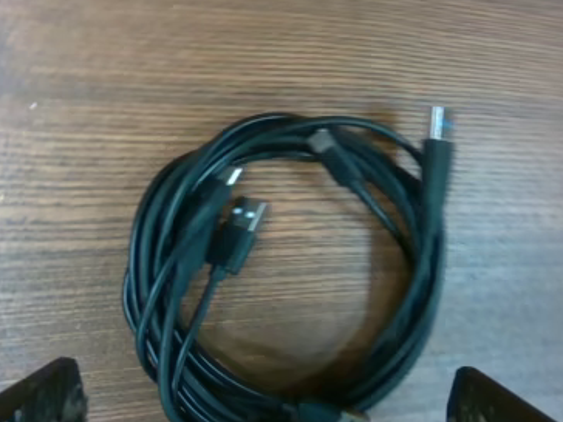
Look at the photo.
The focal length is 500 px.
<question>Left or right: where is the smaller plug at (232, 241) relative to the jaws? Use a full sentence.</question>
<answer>The smaller plug at (232, 241) lies to the gripper's left.</answer>
